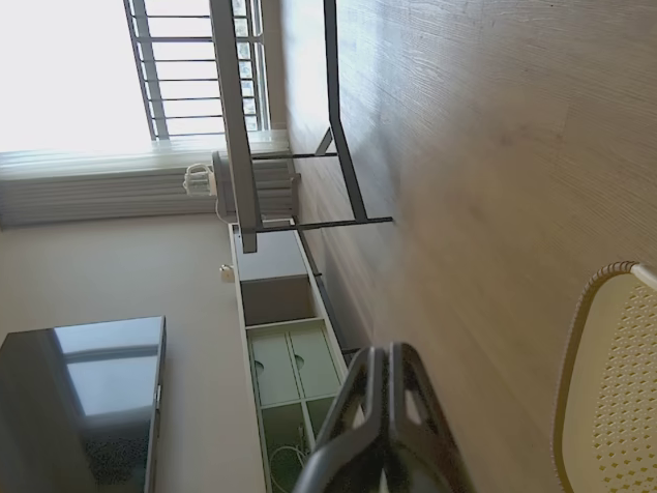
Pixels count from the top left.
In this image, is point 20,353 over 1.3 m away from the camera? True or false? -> true
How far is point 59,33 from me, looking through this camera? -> 3.47 m
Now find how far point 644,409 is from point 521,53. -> 0.59 m
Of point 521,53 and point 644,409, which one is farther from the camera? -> point 521,53
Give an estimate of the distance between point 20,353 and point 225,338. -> 0.83 m
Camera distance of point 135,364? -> 2.16 m
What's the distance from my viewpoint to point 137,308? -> 2.62 m
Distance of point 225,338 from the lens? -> 2.40 m
